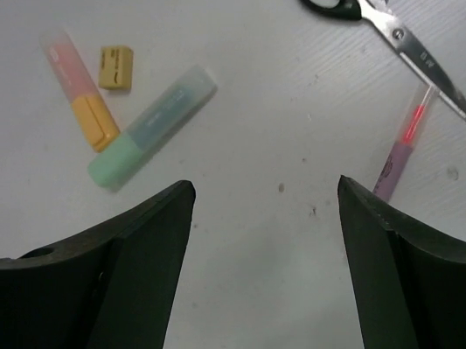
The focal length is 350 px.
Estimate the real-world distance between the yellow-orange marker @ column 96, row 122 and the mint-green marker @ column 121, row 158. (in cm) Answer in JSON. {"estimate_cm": 3.7}
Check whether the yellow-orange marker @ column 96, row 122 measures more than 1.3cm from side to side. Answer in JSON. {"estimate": true}
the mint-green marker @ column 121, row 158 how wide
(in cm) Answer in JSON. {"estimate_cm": 2.3}
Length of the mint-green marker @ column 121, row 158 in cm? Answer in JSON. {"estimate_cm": 11.5}
